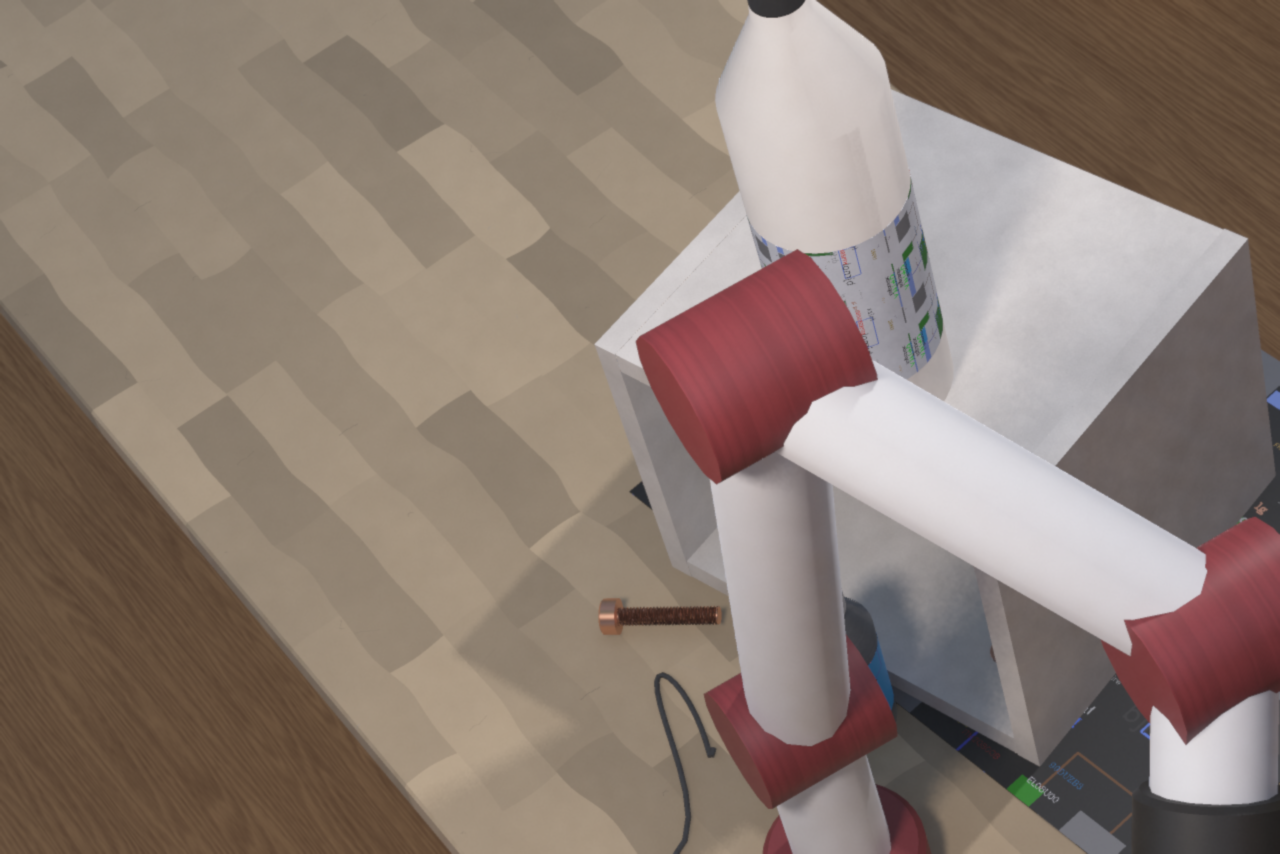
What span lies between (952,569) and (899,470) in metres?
0.62

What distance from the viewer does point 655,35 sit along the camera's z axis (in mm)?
2391

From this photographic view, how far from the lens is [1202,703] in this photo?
55.72 inches

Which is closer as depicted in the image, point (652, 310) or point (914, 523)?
point (914, 523)

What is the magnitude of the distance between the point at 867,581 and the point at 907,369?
25.9cm

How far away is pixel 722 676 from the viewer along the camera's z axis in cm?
202.0

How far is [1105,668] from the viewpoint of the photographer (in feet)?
6.38

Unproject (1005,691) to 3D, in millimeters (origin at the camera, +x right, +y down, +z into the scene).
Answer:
(207, 150, 1886)

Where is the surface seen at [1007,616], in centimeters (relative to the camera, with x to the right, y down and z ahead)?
(20.1, 10.3, 181.8)

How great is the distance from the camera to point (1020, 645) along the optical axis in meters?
1.84

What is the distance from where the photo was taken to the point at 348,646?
209.8 centimetres

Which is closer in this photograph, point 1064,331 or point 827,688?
point 827,688

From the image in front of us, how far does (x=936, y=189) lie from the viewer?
1.94 m

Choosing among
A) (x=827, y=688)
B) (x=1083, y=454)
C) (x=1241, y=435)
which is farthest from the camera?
(x=1241, y=435)

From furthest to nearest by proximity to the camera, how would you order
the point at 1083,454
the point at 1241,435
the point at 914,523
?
the point at 1241,435 > the point at 1083,454 > the point at 914,523

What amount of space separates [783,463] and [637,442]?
538 mm

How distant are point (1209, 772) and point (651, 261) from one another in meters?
0.89

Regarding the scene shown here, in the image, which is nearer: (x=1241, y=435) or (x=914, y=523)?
(x=914, y=523)

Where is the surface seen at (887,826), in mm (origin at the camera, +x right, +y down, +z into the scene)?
(140, 225, 1878)

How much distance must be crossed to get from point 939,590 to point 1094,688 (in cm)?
11.8

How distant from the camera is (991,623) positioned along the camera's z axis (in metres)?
1.83

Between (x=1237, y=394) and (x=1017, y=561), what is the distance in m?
0.56

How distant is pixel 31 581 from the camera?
304.3 cm
